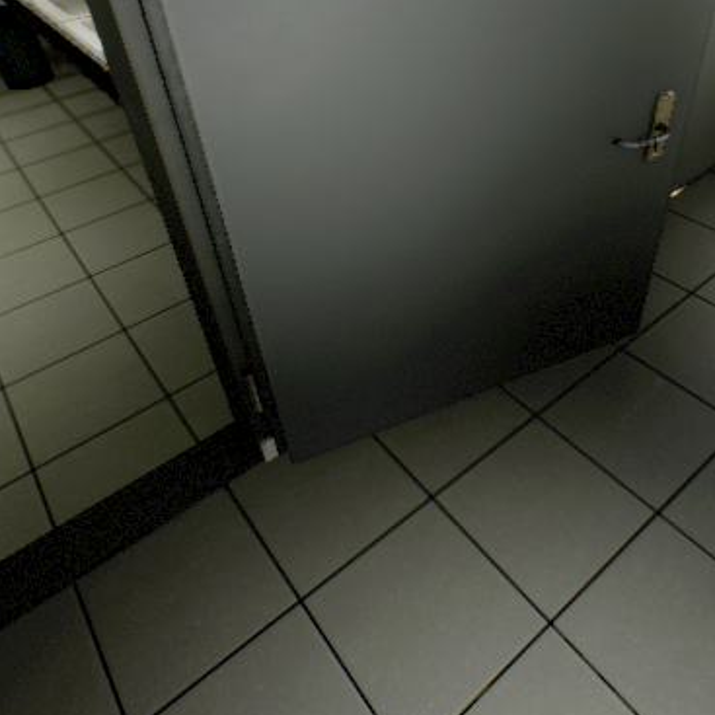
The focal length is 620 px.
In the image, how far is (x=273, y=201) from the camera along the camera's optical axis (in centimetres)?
151

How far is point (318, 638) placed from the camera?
188 centimetres

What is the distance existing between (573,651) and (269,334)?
1184 millimetres

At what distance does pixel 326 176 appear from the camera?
151 cm

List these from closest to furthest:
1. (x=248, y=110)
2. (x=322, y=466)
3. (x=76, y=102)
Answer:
(x=248, y=110) < (x=322, y=466) < (x=76, y=102)

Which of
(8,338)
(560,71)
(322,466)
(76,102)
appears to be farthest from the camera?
(76,102)

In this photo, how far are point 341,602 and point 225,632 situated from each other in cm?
33

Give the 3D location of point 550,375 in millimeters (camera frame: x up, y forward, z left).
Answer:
(-54, 2406, -753)

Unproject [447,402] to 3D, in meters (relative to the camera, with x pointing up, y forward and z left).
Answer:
(-0.15, 2.31, -0.33)

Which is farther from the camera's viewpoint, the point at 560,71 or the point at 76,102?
the point at 76,102

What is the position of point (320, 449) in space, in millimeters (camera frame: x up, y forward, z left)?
(-294, 2236, 119)

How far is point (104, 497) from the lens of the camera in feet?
7.47

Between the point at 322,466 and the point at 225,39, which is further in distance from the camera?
the point at 322,466

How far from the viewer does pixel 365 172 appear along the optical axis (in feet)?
5.06

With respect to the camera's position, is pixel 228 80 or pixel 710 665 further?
pixel 710 665

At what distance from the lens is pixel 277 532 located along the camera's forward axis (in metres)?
2.11

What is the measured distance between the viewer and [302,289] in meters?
1.73

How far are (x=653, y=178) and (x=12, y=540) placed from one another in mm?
2383

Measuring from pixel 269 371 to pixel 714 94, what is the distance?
101 inches

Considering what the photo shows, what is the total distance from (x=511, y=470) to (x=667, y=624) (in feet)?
1.99

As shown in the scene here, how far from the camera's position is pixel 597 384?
235 cm

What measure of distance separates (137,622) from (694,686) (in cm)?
152

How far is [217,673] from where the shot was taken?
1.86m
